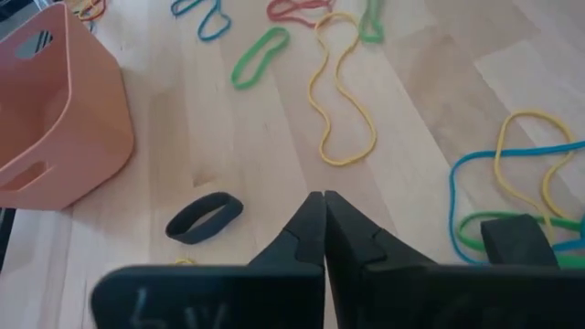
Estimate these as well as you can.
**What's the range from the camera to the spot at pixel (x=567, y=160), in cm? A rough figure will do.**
That's 17 cm.

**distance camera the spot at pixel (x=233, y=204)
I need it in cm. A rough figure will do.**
Roughly 22 cm from the viewpoint.

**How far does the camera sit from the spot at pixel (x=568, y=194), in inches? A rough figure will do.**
Around 6 in.

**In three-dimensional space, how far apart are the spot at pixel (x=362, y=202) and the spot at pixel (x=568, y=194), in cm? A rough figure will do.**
Estimated: 11 cm.

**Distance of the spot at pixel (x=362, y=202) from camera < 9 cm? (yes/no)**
no

